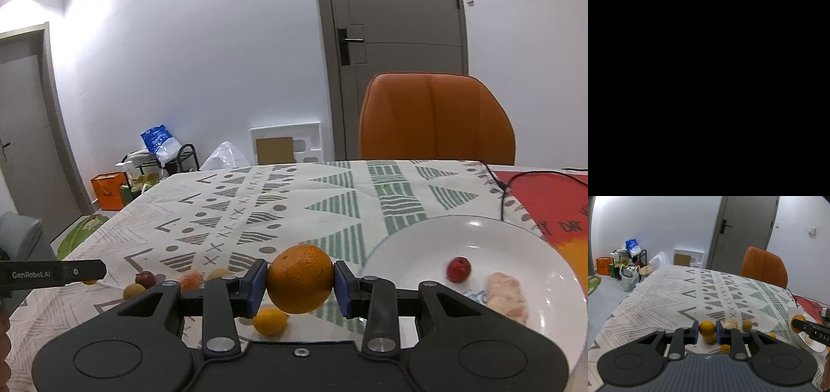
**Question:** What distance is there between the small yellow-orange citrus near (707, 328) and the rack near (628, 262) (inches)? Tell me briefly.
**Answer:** roughly 73.3 inches

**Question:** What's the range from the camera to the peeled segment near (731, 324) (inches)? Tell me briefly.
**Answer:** Close to 9.5 inches.

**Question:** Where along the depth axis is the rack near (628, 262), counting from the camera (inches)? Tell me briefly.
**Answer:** It's 54.7 inches away.

